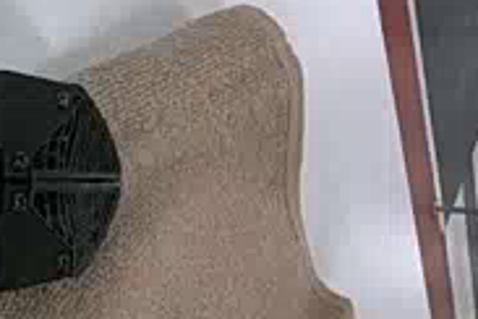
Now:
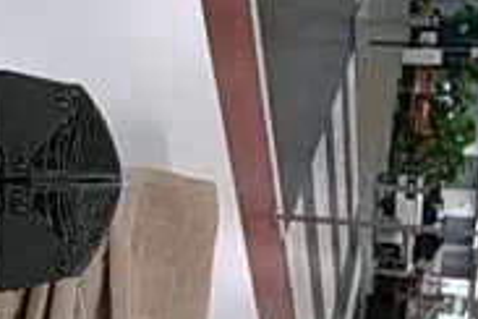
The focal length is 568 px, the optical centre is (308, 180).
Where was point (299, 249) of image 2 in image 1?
[459, 243]
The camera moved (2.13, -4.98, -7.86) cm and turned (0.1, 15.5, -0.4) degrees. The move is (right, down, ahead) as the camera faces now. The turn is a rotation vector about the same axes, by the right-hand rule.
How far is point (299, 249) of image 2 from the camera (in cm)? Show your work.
Match in image 1: (459, 243)
Lens distortion: small
With the camera's turn undone = (459, 243) rotated by (-0.1, -15.5, 0.4) degrees = (302, 242)
Disparity in y = 242 − 249 = -7 px, too small to triangulate
Depth by eye ≈ 454.2 cm
